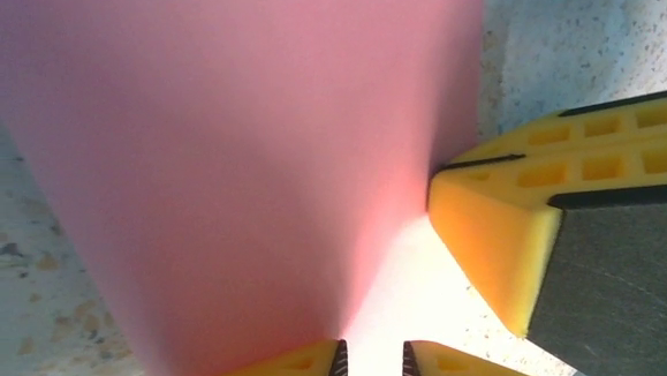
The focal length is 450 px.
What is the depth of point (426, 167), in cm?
11.2
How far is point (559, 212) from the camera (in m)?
0.082
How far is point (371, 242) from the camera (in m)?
0.110
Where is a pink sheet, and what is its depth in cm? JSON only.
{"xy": [234, 98], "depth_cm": 6.9}
